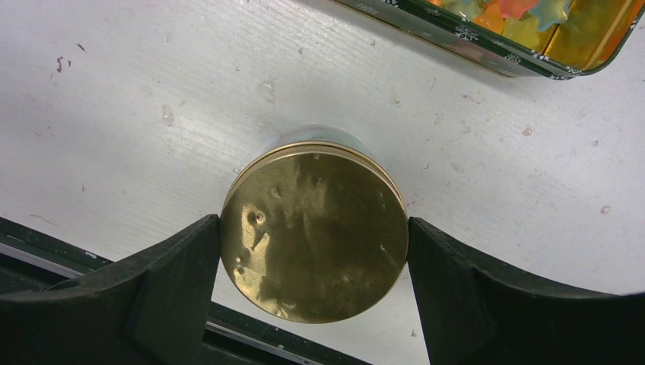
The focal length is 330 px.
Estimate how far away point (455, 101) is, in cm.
18.8
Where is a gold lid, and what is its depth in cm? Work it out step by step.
Location: (313, 232)
Opposite edges: (220, 232), (408, 232)
Size in the image = 408 - 220 = 188 px
True size ~ 7.7 cm
Distance = focal length * true size / size in the image = 330 * 7.7 / 188 = 13.5 cm
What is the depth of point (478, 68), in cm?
18.3
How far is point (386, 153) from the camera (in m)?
0.197
